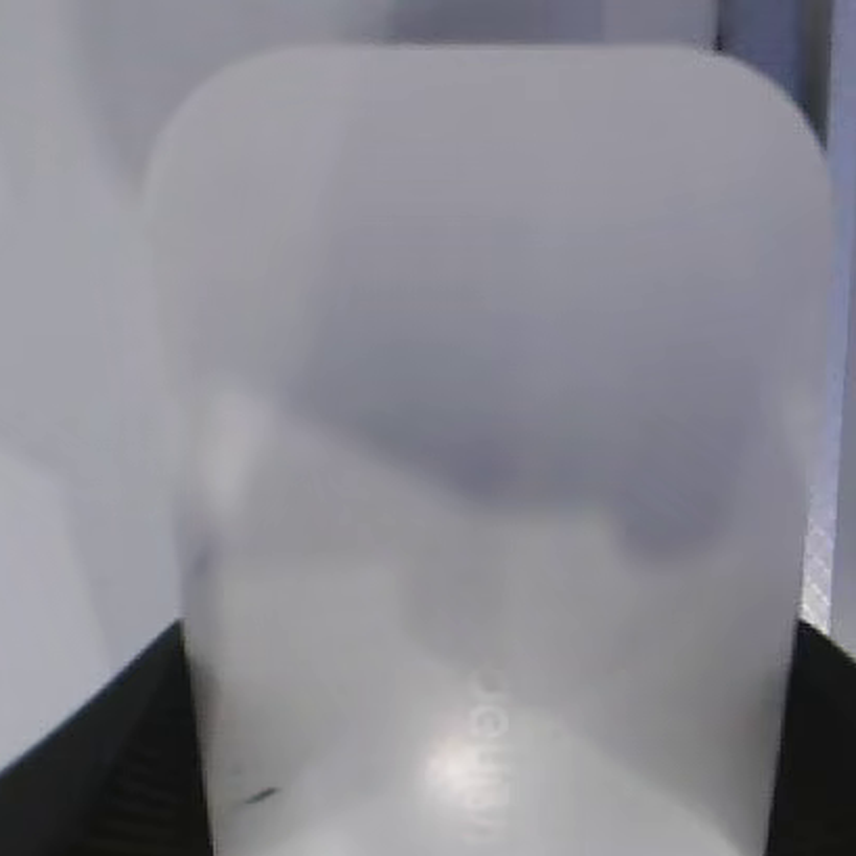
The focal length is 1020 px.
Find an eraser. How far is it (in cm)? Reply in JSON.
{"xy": [492, 463], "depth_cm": 9.5}
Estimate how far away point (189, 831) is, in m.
0.100
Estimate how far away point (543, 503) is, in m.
0.096
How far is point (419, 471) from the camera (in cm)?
9.6
